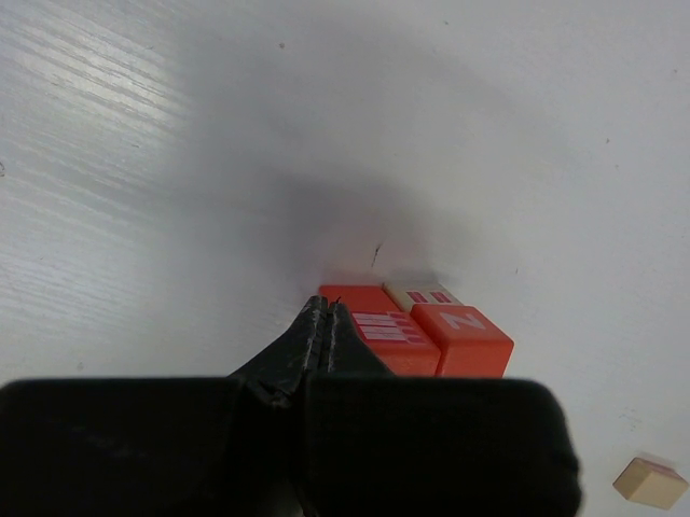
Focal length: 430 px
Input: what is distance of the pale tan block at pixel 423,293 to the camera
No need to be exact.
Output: 19 cm.
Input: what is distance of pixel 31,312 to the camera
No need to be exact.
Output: 16 cm.
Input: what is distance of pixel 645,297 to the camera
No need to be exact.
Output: 26 cm.
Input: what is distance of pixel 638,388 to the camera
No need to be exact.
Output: 29 cm.
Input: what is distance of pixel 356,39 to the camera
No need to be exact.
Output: 16 cm.
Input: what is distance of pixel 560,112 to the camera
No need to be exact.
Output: 19 cm.
